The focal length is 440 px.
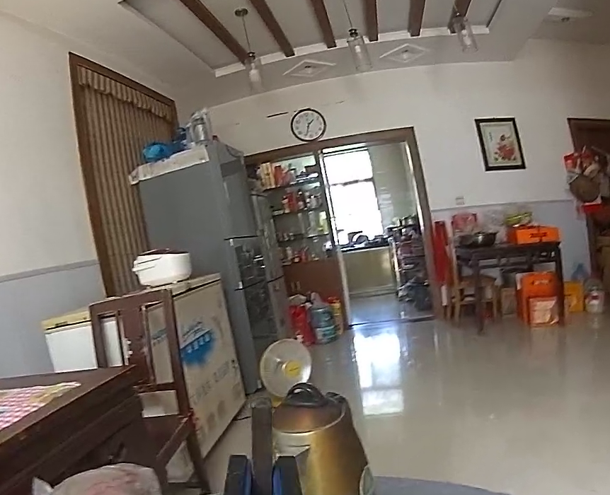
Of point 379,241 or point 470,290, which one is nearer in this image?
point 470,290

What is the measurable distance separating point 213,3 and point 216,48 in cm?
72.5

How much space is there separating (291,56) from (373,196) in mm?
1790

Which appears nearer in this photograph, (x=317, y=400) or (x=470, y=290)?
(x=317, y=400)

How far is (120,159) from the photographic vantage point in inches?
113.84

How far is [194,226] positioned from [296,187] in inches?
79.22

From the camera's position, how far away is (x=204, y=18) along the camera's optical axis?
283.9 centimetres

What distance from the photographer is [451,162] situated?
14.406ft

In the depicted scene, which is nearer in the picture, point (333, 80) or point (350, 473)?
point (350, 473)

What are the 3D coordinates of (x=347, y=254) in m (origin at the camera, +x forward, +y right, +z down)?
(5.026, 0.492, 0.079)

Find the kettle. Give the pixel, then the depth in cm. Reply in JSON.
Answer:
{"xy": [332, 469], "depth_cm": 44.8}

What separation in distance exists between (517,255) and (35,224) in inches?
145.83

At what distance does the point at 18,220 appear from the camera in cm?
182.3

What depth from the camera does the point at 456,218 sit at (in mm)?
4318

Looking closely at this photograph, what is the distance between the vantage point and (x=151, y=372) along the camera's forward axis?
1.554 metres

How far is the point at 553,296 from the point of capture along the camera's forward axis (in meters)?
3.559

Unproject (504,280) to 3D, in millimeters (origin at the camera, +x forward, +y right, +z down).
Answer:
(4147, 2054, 241)

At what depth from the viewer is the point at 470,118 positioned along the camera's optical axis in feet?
14.177
